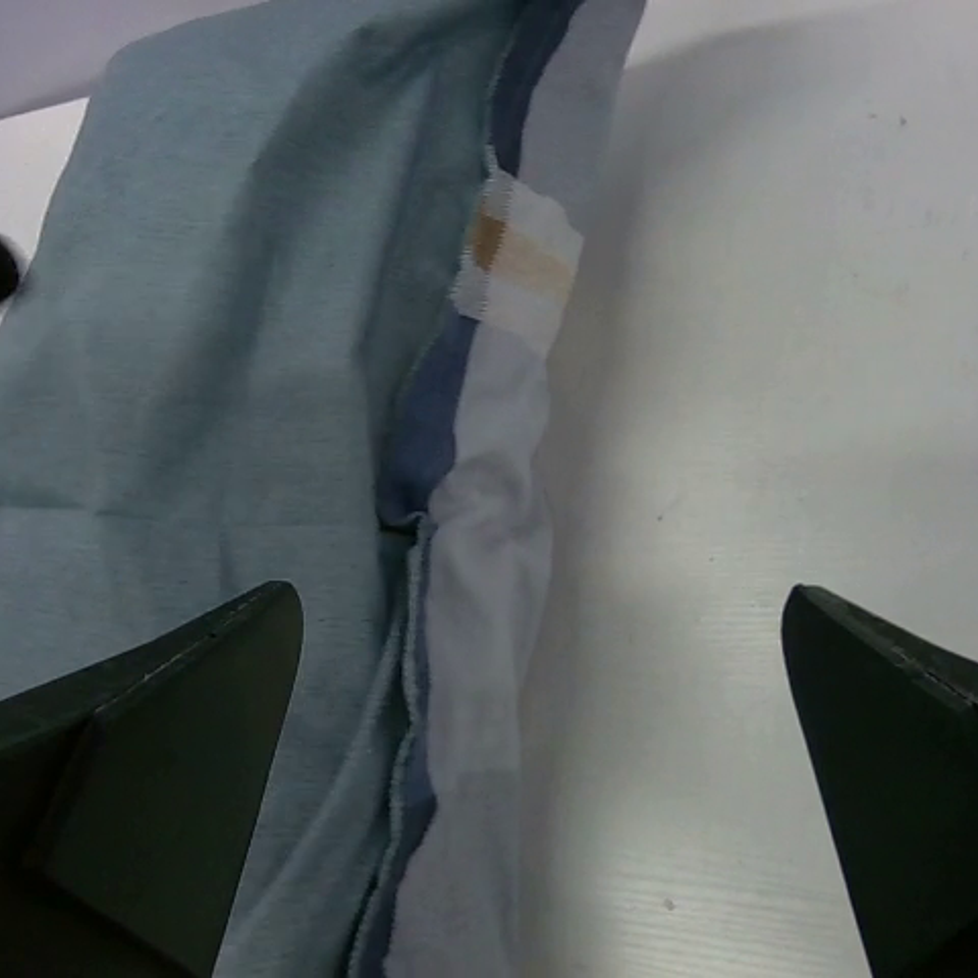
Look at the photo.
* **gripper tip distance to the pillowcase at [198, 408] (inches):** 9
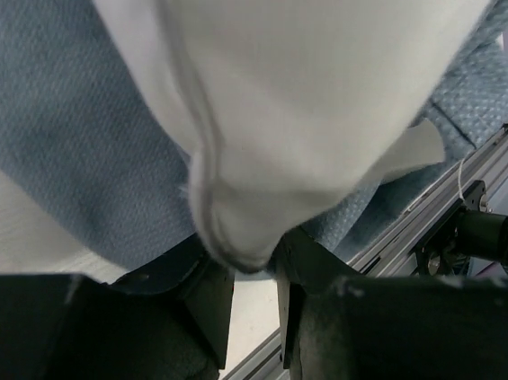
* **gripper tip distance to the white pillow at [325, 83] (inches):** 2
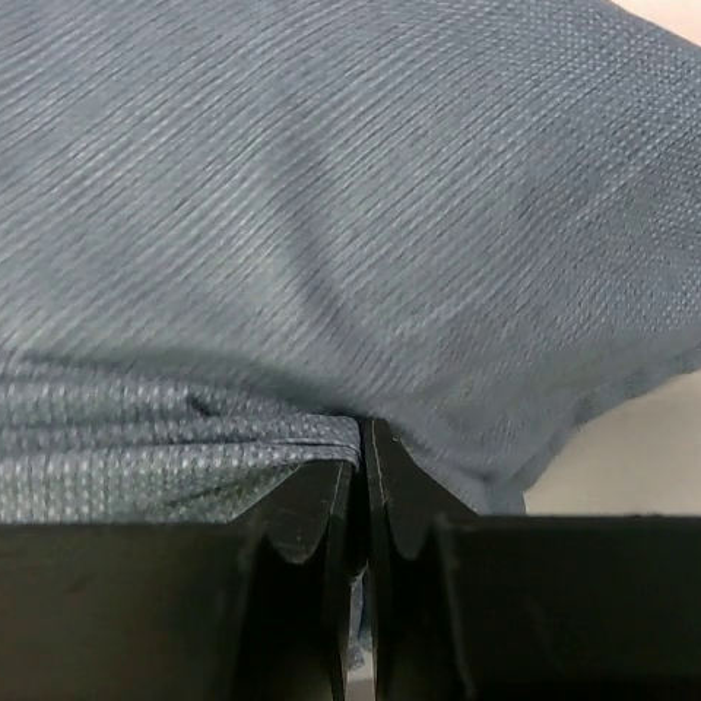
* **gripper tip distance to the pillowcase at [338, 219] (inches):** 2
